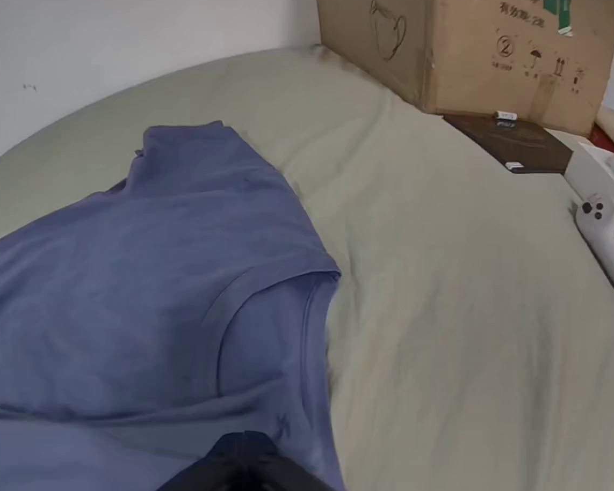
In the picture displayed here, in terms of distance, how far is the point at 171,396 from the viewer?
0.169m

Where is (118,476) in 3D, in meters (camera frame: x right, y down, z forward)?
(-0.103, 0.128, 0.113)

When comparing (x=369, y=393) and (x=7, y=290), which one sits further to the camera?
(x=7, y=290)

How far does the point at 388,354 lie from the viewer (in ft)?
0.643

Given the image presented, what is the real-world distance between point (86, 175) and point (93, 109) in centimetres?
46.2

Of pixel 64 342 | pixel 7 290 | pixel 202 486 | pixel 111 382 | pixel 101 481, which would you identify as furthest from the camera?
pixel 7 290

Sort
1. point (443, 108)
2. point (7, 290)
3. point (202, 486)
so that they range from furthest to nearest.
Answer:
point (443, 108) → point (7, 290) → point (202, 486)

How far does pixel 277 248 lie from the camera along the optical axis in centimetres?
25.0

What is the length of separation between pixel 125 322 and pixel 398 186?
294 millimetres

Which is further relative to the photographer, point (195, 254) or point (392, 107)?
point (392, 107)

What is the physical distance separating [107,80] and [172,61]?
0.694ft

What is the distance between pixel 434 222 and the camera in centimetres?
28.2

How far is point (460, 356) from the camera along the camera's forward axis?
194 millimetres

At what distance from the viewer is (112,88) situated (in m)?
0.763

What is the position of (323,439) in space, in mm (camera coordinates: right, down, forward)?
(14, 111, 153)

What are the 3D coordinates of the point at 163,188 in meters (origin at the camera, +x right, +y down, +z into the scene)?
(-0.159, -0.071, 0.321)

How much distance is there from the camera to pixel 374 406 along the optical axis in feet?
0.564

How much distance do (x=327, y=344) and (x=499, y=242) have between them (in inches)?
7.90

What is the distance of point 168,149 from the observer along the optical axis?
0.366m

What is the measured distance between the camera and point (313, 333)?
202mm

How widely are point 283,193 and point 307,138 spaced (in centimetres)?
13.0

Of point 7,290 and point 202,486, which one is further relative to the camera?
point 7,290

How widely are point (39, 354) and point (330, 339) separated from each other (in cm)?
25.5
